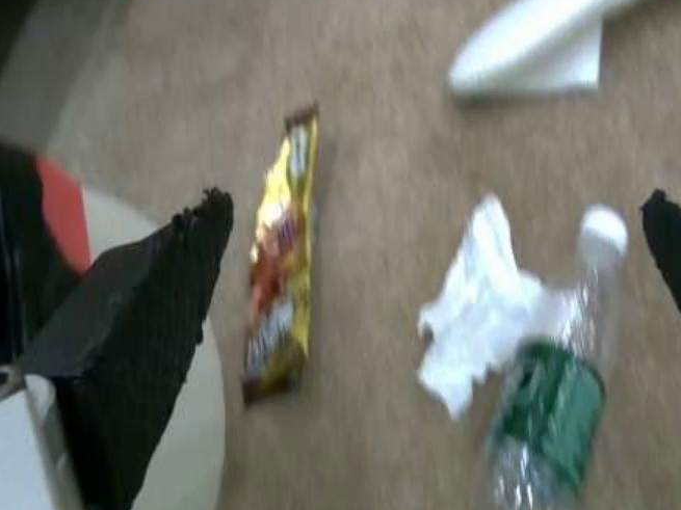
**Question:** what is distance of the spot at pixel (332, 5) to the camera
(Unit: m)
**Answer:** 0.588

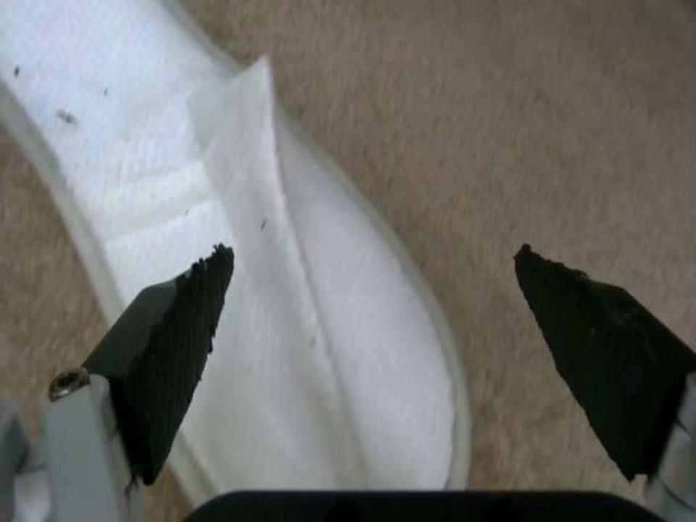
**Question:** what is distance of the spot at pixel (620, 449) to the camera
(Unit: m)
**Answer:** 0.081

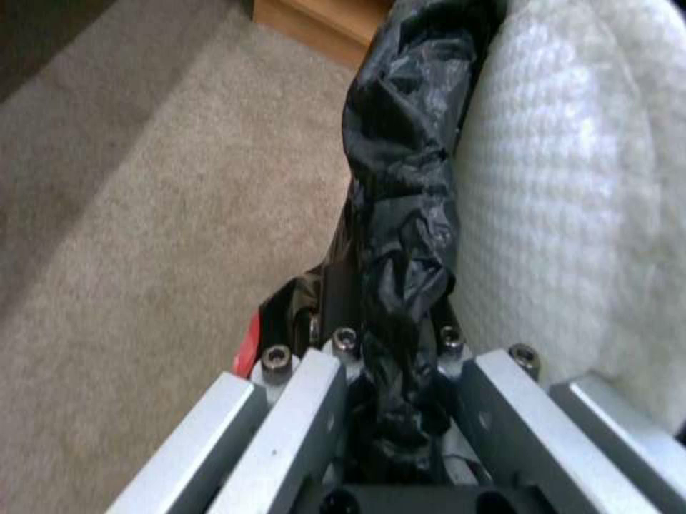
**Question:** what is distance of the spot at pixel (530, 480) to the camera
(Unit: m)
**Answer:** 0.070

